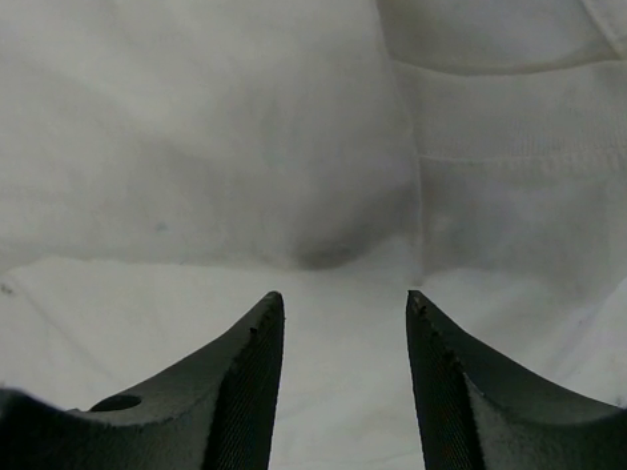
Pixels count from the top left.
<question>From this vantage point, how far off is point 63,398, in centimeters?</question>
<answer>~26 centimetres</answer>
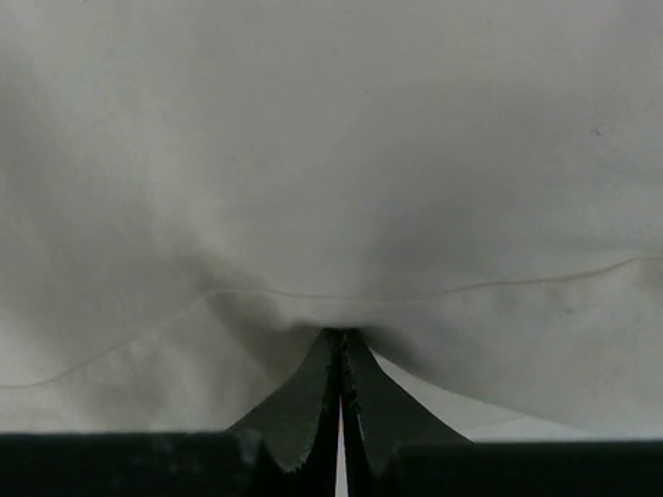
<question>From this vantage point, how far off is point 527,396, in centimeters?</question>
<answer>~15 centimetres</answer>
